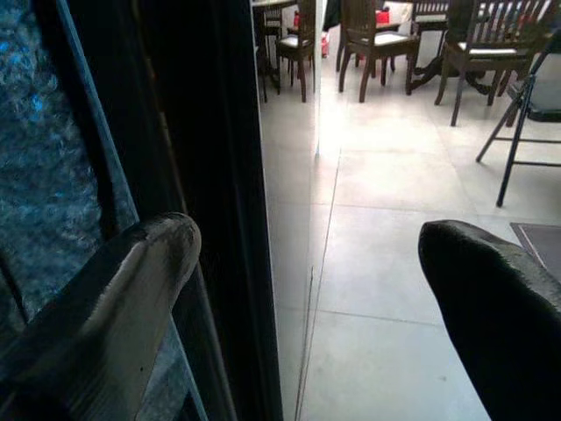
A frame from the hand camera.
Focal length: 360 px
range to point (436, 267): 9.4 cm
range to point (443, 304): 9.1 cm
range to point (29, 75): 14.9 cm
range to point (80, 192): 18.4 cm
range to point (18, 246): 18.5 cm
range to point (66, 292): 6.3 cm
